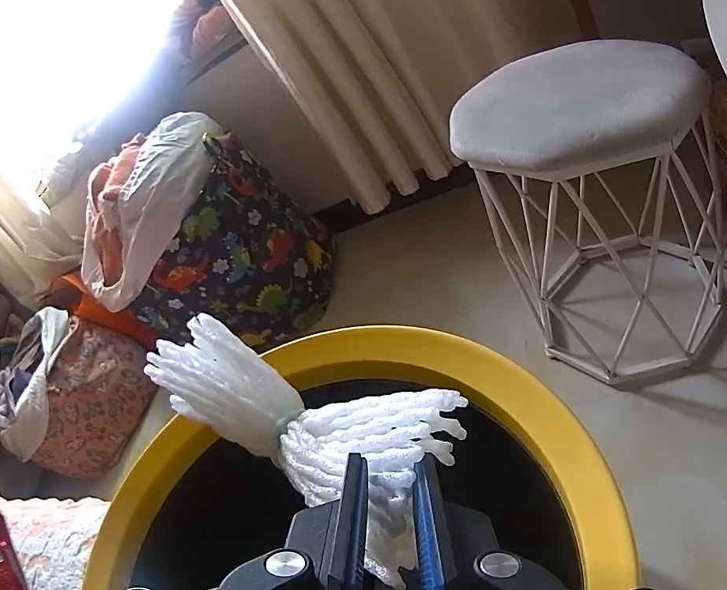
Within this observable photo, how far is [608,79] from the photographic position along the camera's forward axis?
0.49 m

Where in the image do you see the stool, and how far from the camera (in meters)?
(579, 104), 0.476 meters

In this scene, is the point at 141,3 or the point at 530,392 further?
the point at 141,3

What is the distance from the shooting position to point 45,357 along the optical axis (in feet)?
3.96

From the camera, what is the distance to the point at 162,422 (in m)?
1.31

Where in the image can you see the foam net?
(311, 418)

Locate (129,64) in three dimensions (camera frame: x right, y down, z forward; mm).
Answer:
(-664, -671, 1151)

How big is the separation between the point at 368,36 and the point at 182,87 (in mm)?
549

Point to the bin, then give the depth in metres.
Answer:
(595, 489), 0.135 metres

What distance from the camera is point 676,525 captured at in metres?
0.49

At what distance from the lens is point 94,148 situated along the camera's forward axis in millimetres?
1357

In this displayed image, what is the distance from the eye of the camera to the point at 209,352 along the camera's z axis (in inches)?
7.14

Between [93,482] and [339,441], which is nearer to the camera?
[339,441]

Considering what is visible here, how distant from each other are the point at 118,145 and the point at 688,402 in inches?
60.13

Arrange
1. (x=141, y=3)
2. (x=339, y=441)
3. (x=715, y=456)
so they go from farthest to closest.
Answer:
(x=141, y=3) → (x=715, y=456) → (x=339, y=441)

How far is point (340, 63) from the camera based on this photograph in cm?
97.7

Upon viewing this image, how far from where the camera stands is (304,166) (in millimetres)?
1288

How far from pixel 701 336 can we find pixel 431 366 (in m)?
0.66

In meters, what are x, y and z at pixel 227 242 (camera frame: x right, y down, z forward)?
(-0.302, -0.122, 1.048)

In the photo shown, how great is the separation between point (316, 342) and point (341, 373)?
21 mm
